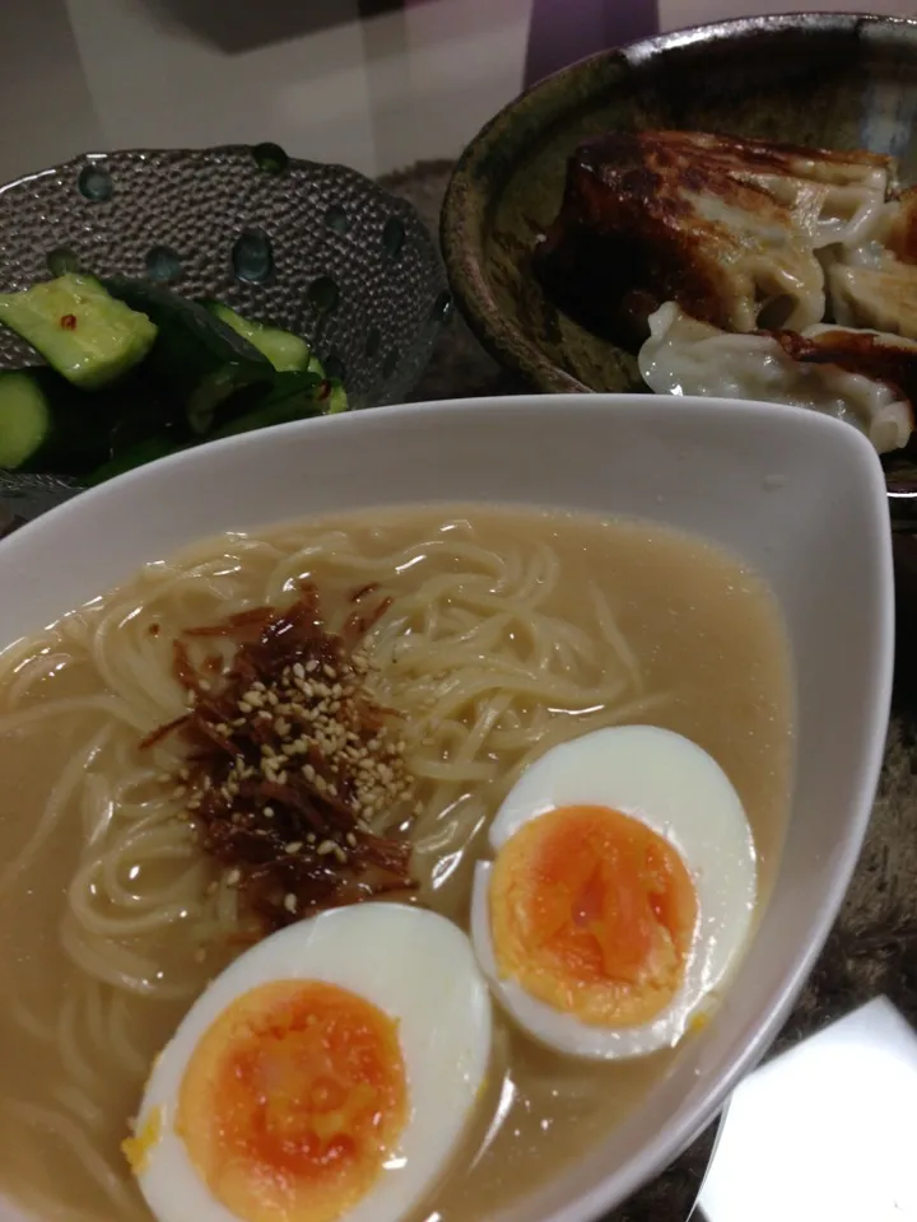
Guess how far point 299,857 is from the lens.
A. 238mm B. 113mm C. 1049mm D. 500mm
A.
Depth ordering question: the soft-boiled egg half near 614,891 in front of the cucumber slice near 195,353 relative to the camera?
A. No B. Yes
B.
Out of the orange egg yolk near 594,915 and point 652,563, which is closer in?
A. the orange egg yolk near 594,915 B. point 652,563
A.
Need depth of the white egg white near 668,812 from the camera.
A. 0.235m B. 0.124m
A.
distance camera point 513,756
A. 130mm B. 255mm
B.
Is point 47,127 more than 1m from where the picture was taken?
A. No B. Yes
A.
